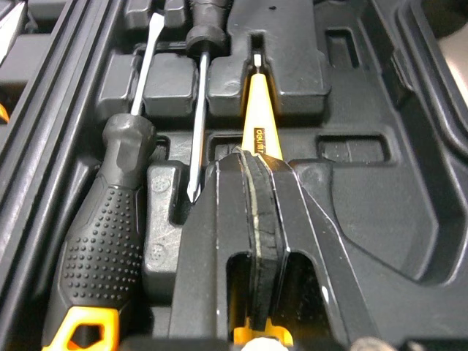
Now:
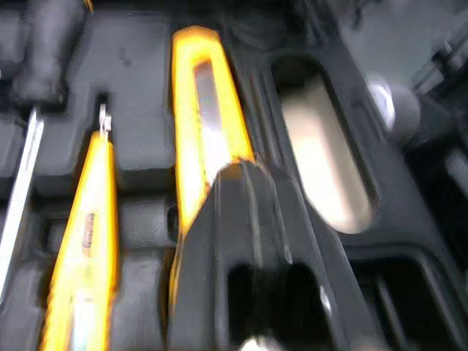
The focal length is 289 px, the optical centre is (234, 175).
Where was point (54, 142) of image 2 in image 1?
[221, 75]
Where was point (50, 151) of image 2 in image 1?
[219, 82]
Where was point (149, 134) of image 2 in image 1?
[302, 62]
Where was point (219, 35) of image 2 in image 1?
out of view
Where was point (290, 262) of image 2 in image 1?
on the gripper
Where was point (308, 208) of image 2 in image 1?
on the gripper
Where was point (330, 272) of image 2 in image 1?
on the gripper
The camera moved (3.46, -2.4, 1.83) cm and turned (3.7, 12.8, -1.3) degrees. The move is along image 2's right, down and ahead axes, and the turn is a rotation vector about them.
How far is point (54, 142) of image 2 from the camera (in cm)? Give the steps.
Match in image 1: (221, 75)
Lens distortion: small
Corrected for the turn = (221, 75) rotated by (-3.7, -12.8, 1.3) degrees = (158, 91)
Disparity in x = 158 - 54 = 104 px
Pixels from centre = 158 - 234 = -76 px
Depth = (focal length * move right - pixels from centre * move ahead) / disparity = (289 * 3.46 - (-76) * 1.83) / 104 = (999.94 - (-139.08)) / 104 = 1139.02 / 104 = 11.0 cm
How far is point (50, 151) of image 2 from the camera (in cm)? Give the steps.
Match in image 1: (219, 82)
Lens distortion: small
Corrected for the turn = (219, 82) rotated by (-3.7, -12.8, 1.3) degrees = (155, 98)
Disparity in x = 155 - 50 = 105 px
Pixels from centre = 155 - 234 = -79 px
Depth = (focal length * move right - pixels from centre * move ahead) / disparity = (289 * 3.46 - (-79) * 1.83) / 105 = (999.94 - (-144.57)) / 105 = 1144.51 / 105 = 10.9 cm
